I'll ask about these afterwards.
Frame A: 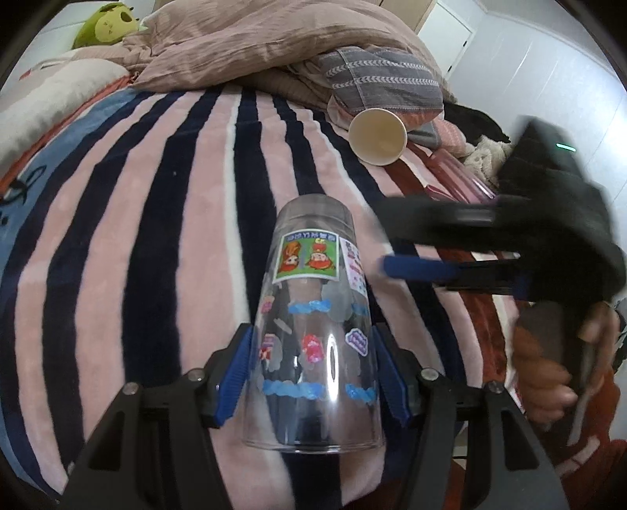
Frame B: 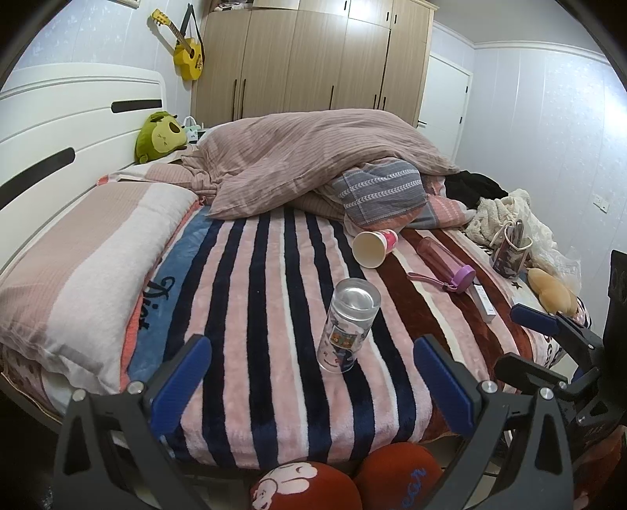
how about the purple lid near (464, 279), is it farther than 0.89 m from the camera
No.
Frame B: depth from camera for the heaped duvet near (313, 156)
About 0.662 m.
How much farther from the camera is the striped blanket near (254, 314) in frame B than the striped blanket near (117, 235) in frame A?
0.271 m.
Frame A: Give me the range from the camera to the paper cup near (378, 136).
About 0.287 m.
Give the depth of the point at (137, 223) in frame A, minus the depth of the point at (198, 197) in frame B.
-0.585 m.
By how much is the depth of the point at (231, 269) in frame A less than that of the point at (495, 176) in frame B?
1.907 m.
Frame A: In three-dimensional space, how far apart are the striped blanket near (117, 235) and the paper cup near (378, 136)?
About 0.317 m.
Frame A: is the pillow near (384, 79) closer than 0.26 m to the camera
No.
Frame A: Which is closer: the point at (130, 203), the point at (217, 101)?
The point at (130, 203).
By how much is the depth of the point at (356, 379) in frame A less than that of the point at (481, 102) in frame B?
1.888 m.
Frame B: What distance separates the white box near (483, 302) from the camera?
About 0.453 m.
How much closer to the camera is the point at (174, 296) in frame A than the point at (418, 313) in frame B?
0.314 m.
